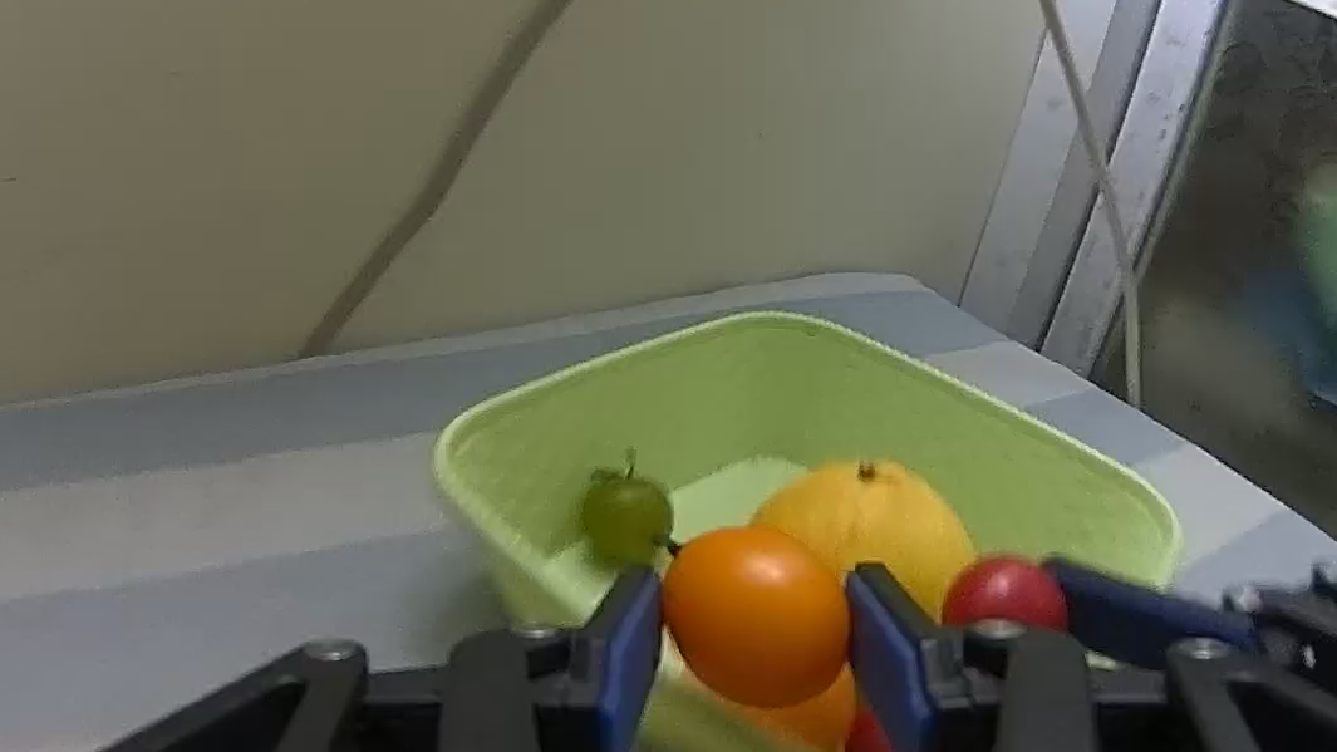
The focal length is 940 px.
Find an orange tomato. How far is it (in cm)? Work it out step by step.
Pixel: (755, 614)
Endpoints: (755, 527), (755, 707)
Size in pixels = 707 - 527 = 180 px
Physical size: about 2.9 cm
Depth = focal length * physical size / size in pixels = 940 * 2.9 / 180 = 15.1 cm
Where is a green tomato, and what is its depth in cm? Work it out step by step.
Pixel: (629, 517)
Endpoints: (591, 482), (656, 549)
Size in pixels = sqrt((656 - 591)^2 + (549 - 482)^2) = 93 px
Physical size: about 2.7 cm
Depth = focal length * physical size / size in pixels = 940 * 2.7 / 93 = 27.3 cm
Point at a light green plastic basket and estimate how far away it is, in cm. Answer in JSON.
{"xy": [733, 404], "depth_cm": 33.1}
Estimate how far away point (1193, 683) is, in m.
0.087
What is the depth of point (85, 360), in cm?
29.6
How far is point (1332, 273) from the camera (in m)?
0.481
